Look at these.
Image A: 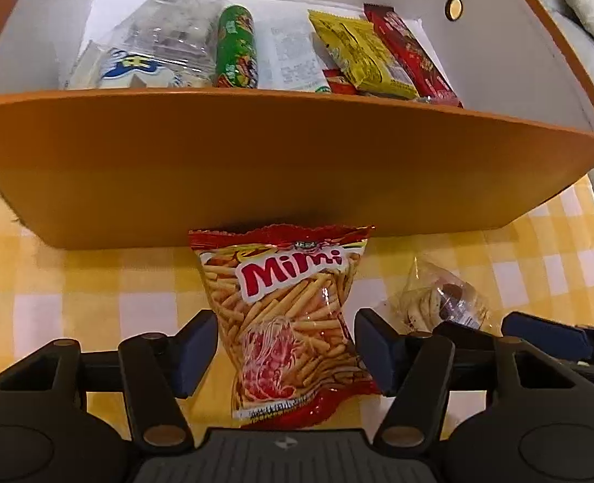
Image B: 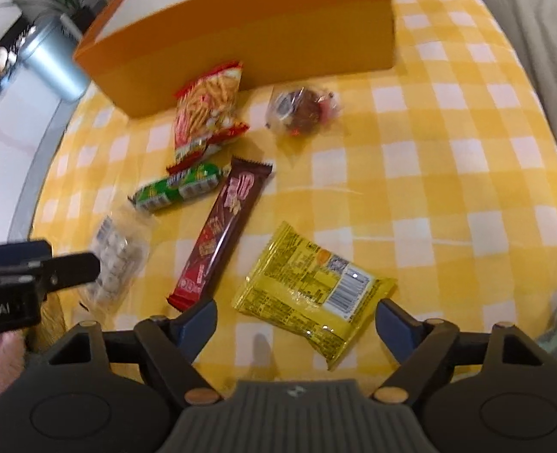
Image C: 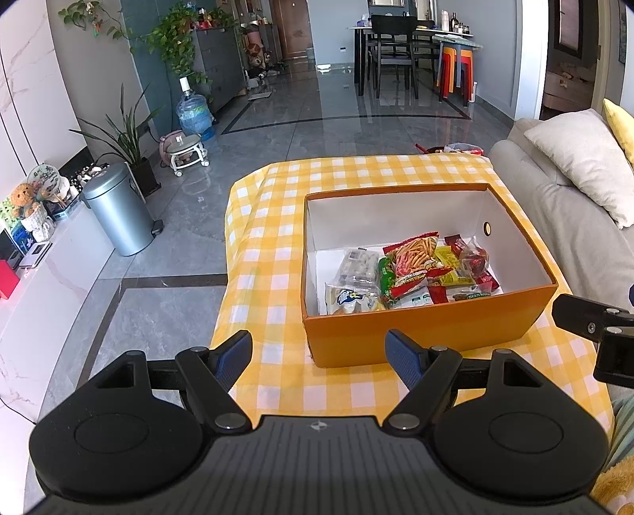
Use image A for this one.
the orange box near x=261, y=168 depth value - 5.4 inches
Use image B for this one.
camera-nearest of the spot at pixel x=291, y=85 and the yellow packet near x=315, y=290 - the yellow packet near x=315, y=290
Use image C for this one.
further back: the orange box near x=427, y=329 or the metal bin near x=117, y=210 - the metal bin
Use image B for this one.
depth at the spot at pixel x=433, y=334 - 3.2 inches
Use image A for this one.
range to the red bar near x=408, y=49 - 11.1 inches
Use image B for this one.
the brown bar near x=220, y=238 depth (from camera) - 9.0 inches
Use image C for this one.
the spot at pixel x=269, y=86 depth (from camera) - 131.9 inches
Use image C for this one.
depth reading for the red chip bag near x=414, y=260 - 13.9 inches
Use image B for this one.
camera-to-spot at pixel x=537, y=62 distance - 13.4 inches
